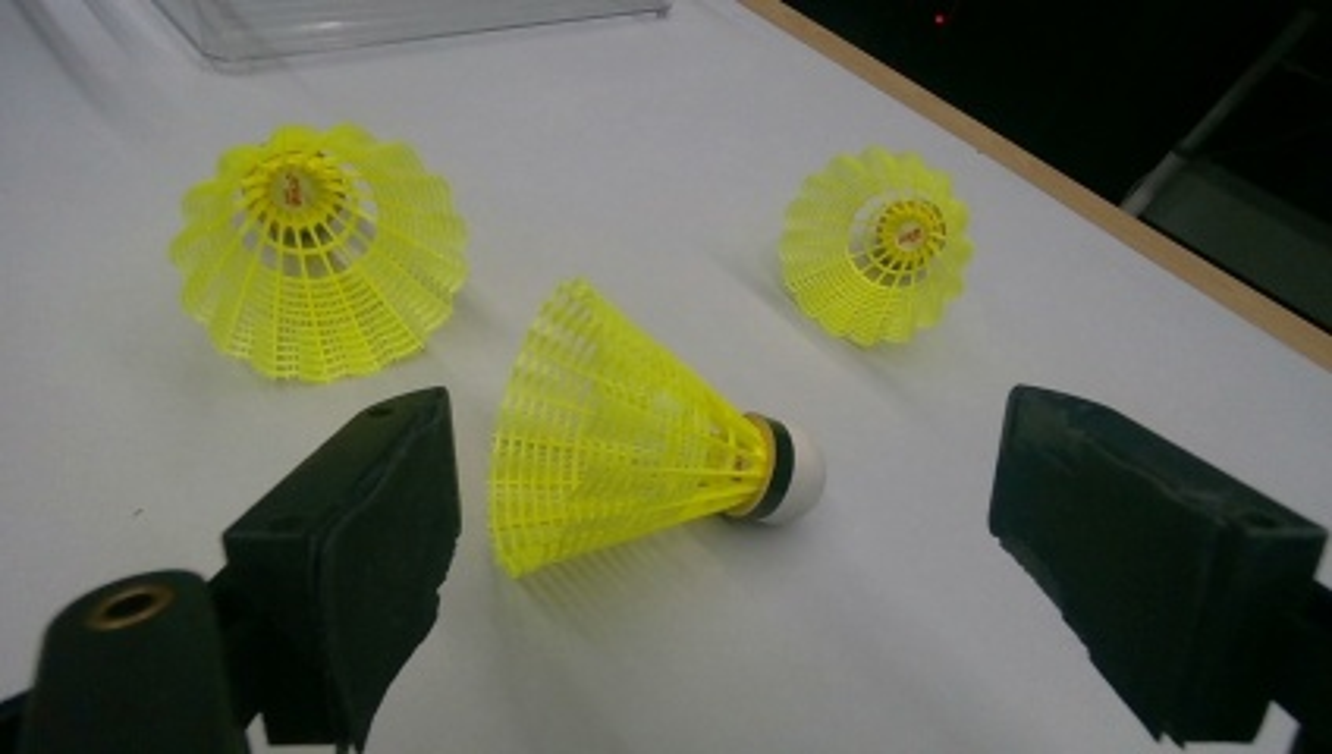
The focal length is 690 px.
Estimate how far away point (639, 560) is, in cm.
16.8
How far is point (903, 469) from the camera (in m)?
0.211
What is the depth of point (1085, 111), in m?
1.510
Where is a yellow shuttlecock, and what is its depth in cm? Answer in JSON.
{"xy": [315, 246], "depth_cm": 19.9}
